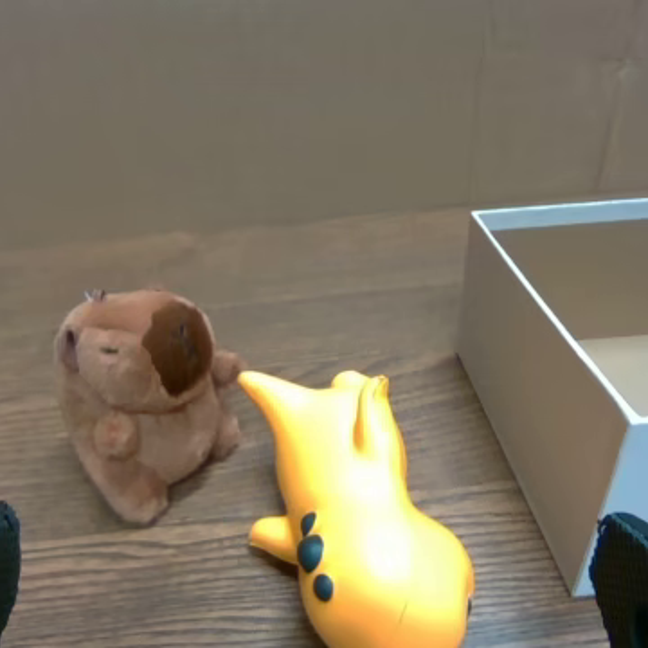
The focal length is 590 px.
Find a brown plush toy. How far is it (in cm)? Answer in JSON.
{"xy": [148, 371], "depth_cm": 25.8}
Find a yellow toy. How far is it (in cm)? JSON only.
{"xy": [384, 560], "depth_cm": 20.0}
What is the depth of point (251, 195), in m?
0.59
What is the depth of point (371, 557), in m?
0.20
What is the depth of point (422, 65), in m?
0.54
